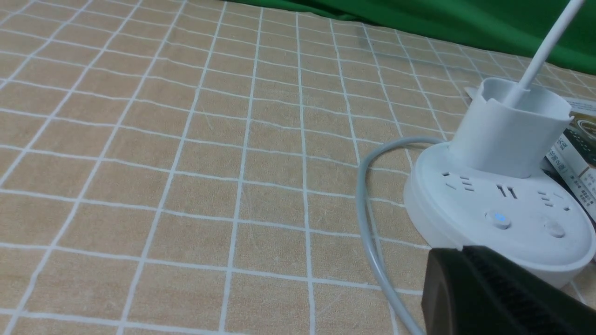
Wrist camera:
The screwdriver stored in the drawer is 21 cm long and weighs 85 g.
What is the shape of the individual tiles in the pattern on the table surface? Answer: The tiles are rectangular.
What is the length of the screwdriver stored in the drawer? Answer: 21 cm
Would you say the surface at (x=277, y=36) is behind the surface at (x=104, y=257), depth-wise, from the camera's view? Reply YES or NO. Answer: YES
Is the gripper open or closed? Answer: This cannot be determined, as only a dark part at the bottom edge of the photo is visible.
From this vantage point, how far off is the plain button @ (x=553, y=228)? Answer: 0.292m
which one closer to camera, the surface at (x=410, y=310) or the surface at (x=53, y=320)? Answer: the surface at (x=53, y=320)
How far is the surface at (x=301, y=179) from where the picture was taken? Answer: 0.332m
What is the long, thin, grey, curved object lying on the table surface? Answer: It appears to be a cable.
